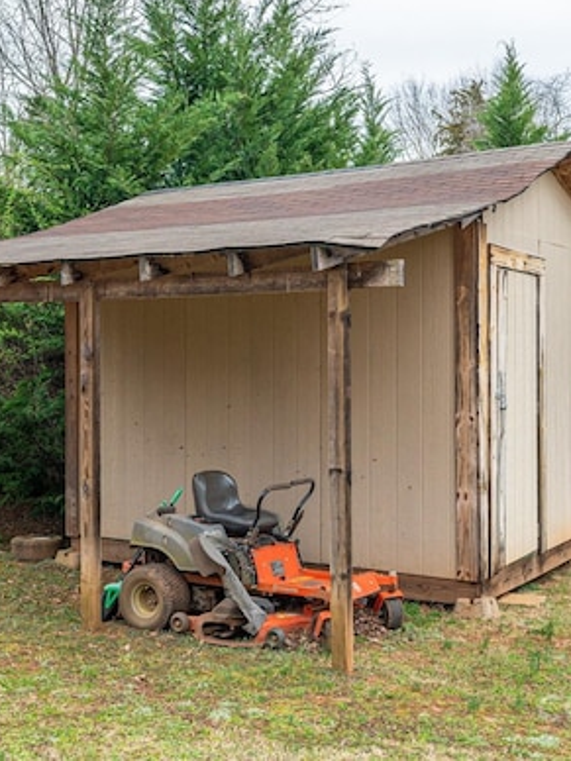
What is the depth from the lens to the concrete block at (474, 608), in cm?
595.7
